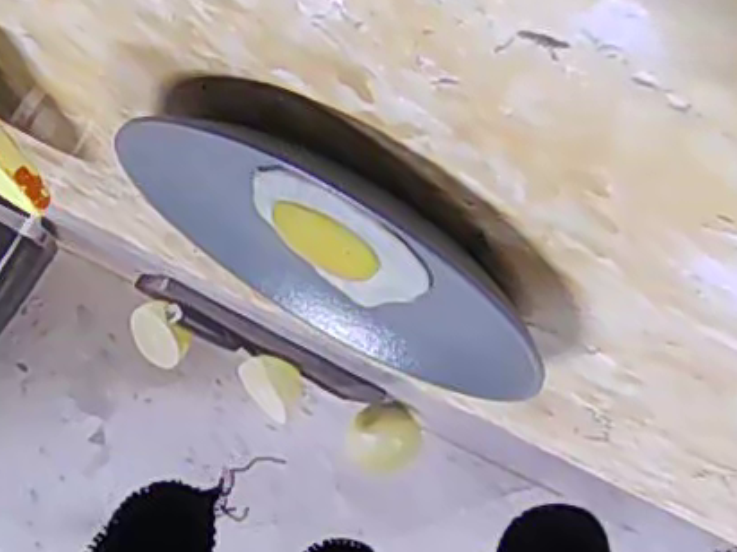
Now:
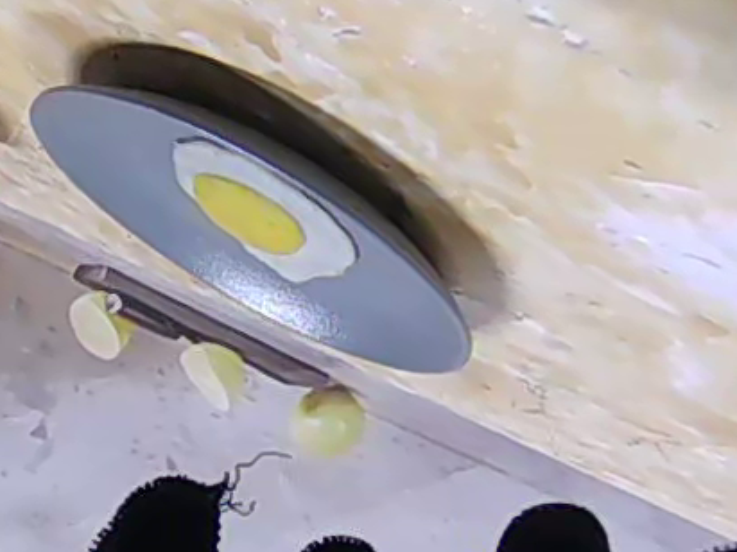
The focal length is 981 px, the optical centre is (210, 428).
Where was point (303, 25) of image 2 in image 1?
[401, 72]
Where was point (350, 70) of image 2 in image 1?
[443, 116]
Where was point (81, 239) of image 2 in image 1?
[145, 250]
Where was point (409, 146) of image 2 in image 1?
[496, 187]
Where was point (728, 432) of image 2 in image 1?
out of view
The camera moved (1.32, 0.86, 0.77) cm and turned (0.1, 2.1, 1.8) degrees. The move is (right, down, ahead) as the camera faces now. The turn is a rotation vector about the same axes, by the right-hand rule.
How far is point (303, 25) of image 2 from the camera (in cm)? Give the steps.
Same point in image 1: (401, 72)
Lens distortion: small
Without the rotation = (401, 72) rotated by (-0.1, -2.1, -1.8) degrees = (353, 71)
Shift in x = 353 - 303 = 50 px
Pixels from centre = 353 - 210 = 143 px
Depth = (focal length × move right - pixels from centre × move ahead) / shift = (981 × 1.32 - 143 × 0.77) / 50 = (1294.92 - 110.11) / 50 = 1184.81 / 50 = 23.7 cm
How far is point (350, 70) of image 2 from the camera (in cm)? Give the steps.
Same point in image 1: (443, 116)
Lens distortion: small
Without the rotation = (443, 116) rotated by (-0.1, -2.1, -1.8) degrees = (395, 114)
Shift in x = 395 - 350 = 45 px
Pixels from centre = 395 - 210 = 185 px
Depth = (focal length × move right - pixels from centre × move ahead) / shift = (981 × 1.32 - 185 × 0.77) / 45 = (1294.92 - 142.45) / 45 = 1152.47 / 45 = 25.6 cm
